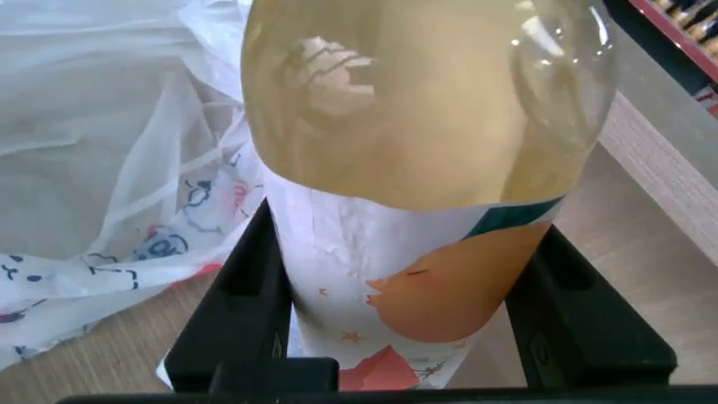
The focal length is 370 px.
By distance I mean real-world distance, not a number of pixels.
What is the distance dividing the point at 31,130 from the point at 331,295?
1.109 ft

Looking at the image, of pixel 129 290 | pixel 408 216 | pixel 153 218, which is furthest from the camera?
pixel 153 218

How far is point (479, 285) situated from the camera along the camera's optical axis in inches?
2.97

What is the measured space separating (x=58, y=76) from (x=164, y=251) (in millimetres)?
169

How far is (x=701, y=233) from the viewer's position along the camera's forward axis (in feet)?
0.66

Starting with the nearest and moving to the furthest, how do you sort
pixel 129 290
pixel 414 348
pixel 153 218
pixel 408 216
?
1. pixel 408 216
2. pixel 414 348
3. pixel 129 290
4. pixel 153 218

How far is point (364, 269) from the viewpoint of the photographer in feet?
0.23

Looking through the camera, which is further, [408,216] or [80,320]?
[80,320]

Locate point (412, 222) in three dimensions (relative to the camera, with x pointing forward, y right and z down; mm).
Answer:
(62, 9, 4)

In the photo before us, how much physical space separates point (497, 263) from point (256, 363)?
0.05m

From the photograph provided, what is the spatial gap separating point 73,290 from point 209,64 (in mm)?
247

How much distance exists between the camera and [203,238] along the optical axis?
308 millimetres

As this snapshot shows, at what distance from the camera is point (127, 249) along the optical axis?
0.28 m

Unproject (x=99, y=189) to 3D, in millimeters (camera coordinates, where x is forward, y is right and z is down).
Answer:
(293, -208, -7)

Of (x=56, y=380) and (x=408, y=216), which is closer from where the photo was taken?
(x=408, y=216)

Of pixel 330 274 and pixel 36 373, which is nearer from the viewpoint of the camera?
pixel 330 274

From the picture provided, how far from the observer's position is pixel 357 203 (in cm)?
6.2

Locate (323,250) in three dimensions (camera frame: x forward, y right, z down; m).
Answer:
(0.070, -0.006, 0.010)

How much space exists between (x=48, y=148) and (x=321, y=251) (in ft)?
1.07

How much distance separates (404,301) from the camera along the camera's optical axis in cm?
7.5

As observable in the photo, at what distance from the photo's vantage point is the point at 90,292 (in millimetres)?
203

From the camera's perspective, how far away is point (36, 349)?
0.732 ft

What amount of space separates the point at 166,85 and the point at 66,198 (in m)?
0.15
